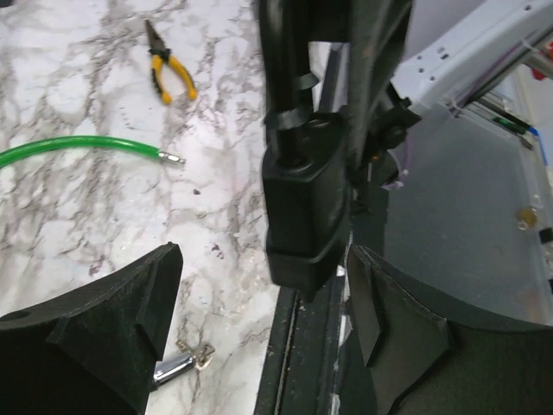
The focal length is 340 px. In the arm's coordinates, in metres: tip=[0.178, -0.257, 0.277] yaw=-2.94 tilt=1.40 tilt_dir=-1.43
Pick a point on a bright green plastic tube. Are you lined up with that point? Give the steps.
Bright green plastic tube: at (18, 153)
Spot straight below the gripper: (264, 254)
Gap right in the picture ≈ -0.208 m
Gap up in the picture ≈ 0.180 m
Picture right, in the arm's axes = (cos(yaw), sin(yaw)) = (cos(-2.94), sin(-2.94)) = (-0.980, -0.200)
Picture up, in the arm's axes = (-sin(yaw), cos(yaw)) = (0.200, -0.980)
Move = gap right × picture right + gap up × picture up = -0.208 × (-0.980, -0.200) + 0.180 × (0.200, -0.980) = (0.240, -0.135) m
Target = tip + move = (0.178, -0.257) + (0.240, -0.135) = (0.418, -0.392) m
Distance to move = √(0.240² + (-0.135)²) = 0.275 m
Lined up (within 0.02 m)? 0.275 ≥ 0.02, so no
